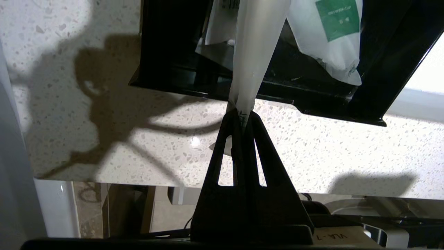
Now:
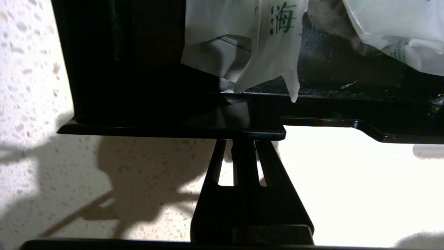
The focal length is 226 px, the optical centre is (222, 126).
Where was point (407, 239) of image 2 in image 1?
[342, 177]
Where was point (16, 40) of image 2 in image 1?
out of view
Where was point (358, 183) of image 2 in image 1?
[314, 123]
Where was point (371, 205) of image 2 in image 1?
[321, 144]
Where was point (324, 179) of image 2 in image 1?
[289, 115]
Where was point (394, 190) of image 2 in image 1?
[339, 134]
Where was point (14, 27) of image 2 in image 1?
out of view
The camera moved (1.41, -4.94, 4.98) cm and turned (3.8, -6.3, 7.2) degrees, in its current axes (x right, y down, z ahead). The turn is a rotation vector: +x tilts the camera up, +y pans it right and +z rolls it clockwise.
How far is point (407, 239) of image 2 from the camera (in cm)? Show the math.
Same point in image 1: (342, 177)
Lens distortion: small
With the camera's turn undone = (342, 177) rotated by (-3.8, 6.3, -7.2) degrees = (385, 179)
Shift in y = 179 − 239 = -60 px
Pixels from centre = 179 − 126 = 53 px
Depth = (focal length × move down − pixels from centre × move ahead) ÷ shift = (226 × (-4.94) − 53 × 4.98) ÷ (-60) = (-1116.44 − 263.94) ÷ (-60) = -1380.38 ÷ (-60) = 23.0 cm
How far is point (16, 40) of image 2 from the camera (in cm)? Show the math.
Same point in image 1: out of view, so can't triangulate
Estimated depth ≈ 11.6 cm
